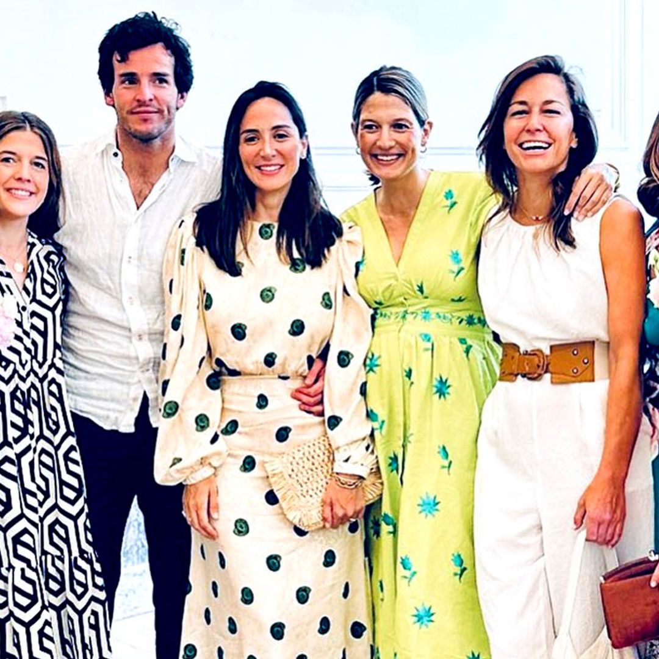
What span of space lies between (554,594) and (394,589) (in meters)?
0.36

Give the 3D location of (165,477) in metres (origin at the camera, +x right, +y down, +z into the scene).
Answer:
(-0.34, 0.31, 2.26)

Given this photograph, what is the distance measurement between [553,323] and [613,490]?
1.07ft

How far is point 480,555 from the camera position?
2141 millimetres

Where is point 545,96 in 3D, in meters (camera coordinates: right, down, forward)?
(0.41, -0.45, 2.10)

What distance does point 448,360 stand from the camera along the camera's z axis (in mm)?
2223

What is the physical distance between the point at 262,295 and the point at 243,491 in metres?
0.40

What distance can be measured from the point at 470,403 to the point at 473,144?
181 cm

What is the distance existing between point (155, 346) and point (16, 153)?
1.65 feet

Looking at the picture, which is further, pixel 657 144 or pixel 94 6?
pixel 94 6

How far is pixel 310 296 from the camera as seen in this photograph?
7.41 ft

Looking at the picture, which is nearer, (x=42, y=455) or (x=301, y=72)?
(x=42, y=455)

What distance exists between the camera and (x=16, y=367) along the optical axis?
2182 millimetres

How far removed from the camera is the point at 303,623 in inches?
88.1

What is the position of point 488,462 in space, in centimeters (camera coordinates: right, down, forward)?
(31, 26, 216)

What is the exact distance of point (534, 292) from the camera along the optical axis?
208 centimetres

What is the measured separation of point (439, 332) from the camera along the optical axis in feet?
7.34

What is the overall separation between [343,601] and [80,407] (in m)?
0.71

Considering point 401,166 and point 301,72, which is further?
point 301,72

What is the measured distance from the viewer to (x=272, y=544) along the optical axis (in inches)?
87.9

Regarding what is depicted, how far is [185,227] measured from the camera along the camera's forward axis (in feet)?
7.66
